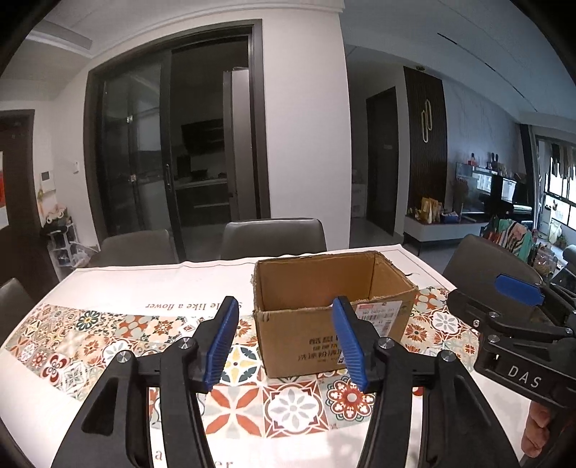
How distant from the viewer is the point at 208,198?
3243 millimetres

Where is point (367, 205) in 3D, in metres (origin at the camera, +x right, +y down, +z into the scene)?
(1.417, -0.686, 3.587)

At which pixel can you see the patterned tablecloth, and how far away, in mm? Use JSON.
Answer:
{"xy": [108, 324], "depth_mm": 405}

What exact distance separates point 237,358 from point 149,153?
1659 millimetres

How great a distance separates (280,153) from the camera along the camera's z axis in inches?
54.22

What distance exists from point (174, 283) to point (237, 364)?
372 mm

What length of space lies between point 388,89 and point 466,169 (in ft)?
5.00

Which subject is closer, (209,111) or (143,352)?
(143,352)

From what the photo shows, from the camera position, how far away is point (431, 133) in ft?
6.66

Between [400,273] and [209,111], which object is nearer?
[400,273]

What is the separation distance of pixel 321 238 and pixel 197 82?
3273 millimetres

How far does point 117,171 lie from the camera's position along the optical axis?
4.495ft

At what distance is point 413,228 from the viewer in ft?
7.39

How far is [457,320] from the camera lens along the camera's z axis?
0.38 m

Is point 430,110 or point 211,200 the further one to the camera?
point 211,200

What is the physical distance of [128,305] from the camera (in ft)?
1.60

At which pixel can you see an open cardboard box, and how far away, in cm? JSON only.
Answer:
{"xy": [294, 330], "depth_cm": 26.9}

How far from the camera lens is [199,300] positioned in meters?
0.53

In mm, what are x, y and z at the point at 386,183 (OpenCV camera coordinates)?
(1472, -897, 2890)
